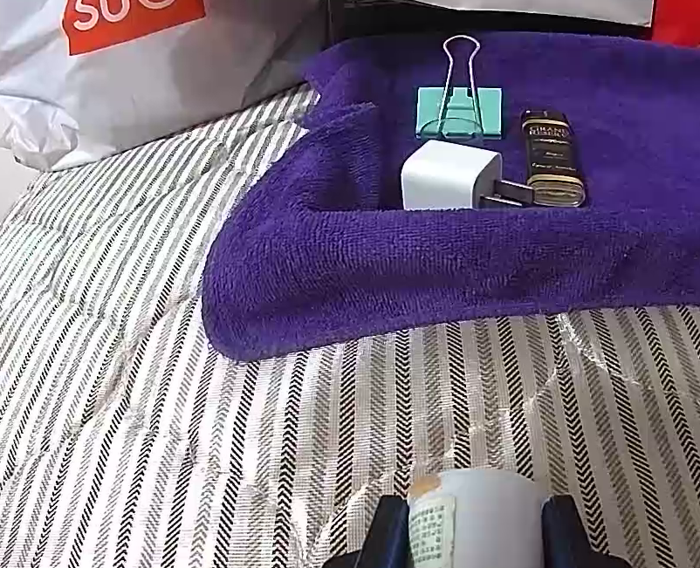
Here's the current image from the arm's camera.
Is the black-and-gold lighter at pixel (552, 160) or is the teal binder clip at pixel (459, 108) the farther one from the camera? The teal binder clip lies farther out.
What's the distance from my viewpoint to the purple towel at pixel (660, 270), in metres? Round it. Estimated at 0.14 m.
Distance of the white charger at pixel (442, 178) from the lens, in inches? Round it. About 7 in from the camera.
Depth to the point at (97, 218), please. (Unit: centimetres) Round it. Somewhere near 27 cm.
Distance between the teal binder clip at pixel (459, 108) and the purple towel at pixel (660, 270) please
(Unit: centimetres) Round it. Straight line: 14 cm.
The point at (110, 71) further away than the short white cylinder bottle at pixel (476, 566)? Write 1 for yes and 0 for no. 1
